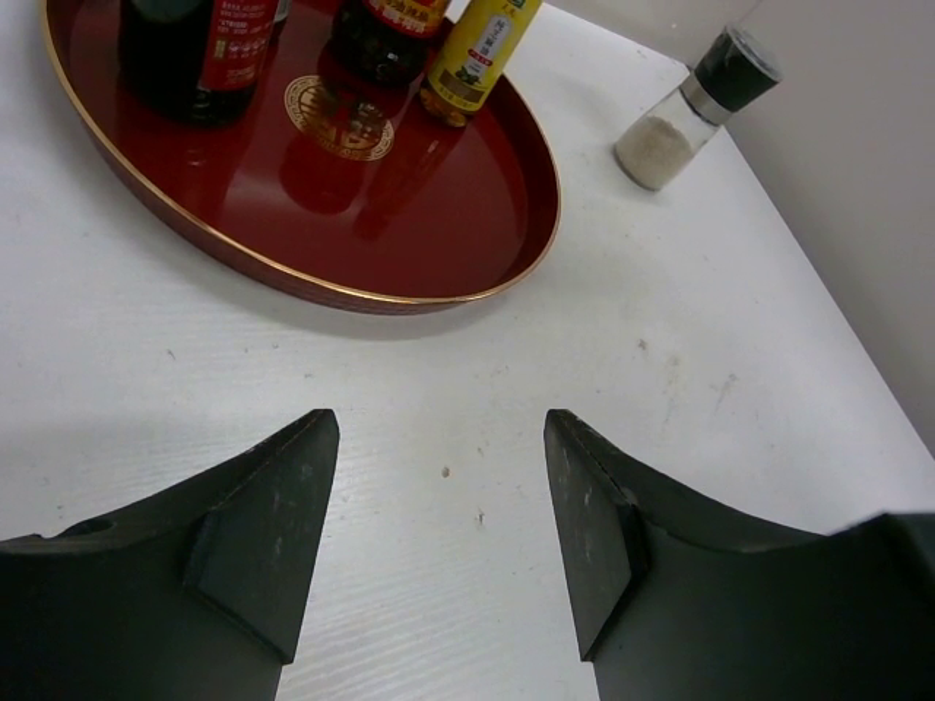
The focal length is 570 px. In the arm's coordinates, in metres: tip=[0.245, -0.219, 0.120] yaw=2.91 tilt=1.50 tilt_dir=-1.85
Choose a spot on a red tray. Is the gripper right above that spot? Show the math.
Red tray: at (401, 212)
Where the gripper would land: (307, 535)
Gap right in the picture ≈ 0.023 m
Gap up in the picture ≈ 0.190 m
Picture right, in the arm's axes = (cos(yaw), sin(yaw)) = (cos(2.91), sin(2.91)) = (-0.973, 0.230)
Picture up, in the arm's axes = (-sin(yaw), cos(yaw)) = (-0.230, -0.973)
Move = gap right × picture right + gap up × picture up = 0.023 × (-0.973, 0.230) + 0.190 × (-0.230, -0.973) = (-0.066, -0.180) m
Goal = tip + move = (0.245, -0.219) + (-0.066, -0.180) = (0.179, -0.399) m
Length of the move = √((-0.066)² + (-0.180)²) = 0.192 m
Lined up (within 0.02 m)? 0.192 ≥ 0.02, so no
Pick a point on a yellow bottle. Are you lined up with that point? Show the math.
Yellow bottle: at (478, 47)
Where the gripper would land: (307, 535)
Gap right in the picture ≈ 0.041 m
Gap up in the picture ≈ 0.293 m
Picture right, in the arm's axes = (cos(yaw), sin(yaw)) = (cos(2.91), sin(2.91)) = (-0.973, 0.230)
Picture up, in the arm's axes = (-sin(yaw), cos(yaw)) = (-0.230, -0.973)
Move = gap right × picture right + gap up × picture up = 0.041 × (-0.973, 0.230) + 0.293 × (-0.230, -0.973) = (-0.107, -0.276) m
Goal = tip + move = (0.245, -0.219) + (-0.107, -0.276) = (0.138, -0.495) m
Length of the move = √((-0.107)² + (-0.276)²) = 0.296 m
Lined up (within 0.02 m)? 0.296 ≥ 0.02, so no
